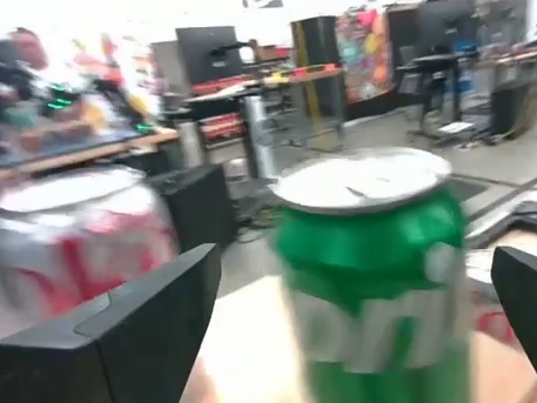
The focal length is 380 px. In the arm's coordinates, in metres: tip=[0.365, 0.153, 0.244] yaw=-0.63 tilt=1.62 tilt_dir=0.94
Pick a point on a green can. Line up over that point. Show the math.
Green can: at (373, 275)
Where the gripper would land: (362, 302)
Offset right in the picture ~ 0.004 m
Offset up in the picture ~ 0.004 m
Picture right, in the arm's axes = (cos(yaw), sin(yaw)) = (cos(-0.63), sin(-0.63)) = (0.808, -0.589)
Picture up, in the arm's axes = (-sin(yaw), cos(yaw)) = (0.589, 0.808)
Move = offset right * picture right + offset up * picture up = 0.004 * (0.808, -0.589) + 0.004 * (0.589, 0.808) = (0.006, 0.001) m
Target = tip + move = (0.365, 0.153) + (0.006, 0.001) = (0.371, 0.154) m
Distance to move = sqrt(0.006**2 + 0.001**2) = 0.006 m
Lined up before the move (within 0.02 m)? 0.006 < 0.02, so yes
